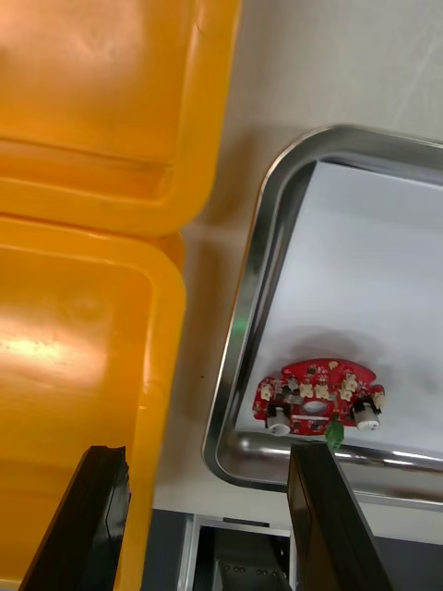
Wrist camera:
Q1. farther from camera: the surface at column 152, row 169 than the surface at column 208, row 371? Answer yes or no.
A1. no

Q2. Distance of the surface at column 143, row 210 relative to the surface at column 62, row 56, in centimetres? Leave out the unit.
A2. 10.2

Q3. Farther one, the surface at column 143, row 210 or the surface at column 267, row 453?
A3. surface at column 267, row 453

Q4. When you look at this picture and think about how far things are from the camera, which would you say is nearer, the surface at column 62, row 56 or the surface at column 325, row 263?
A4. surface at column 62, row 56

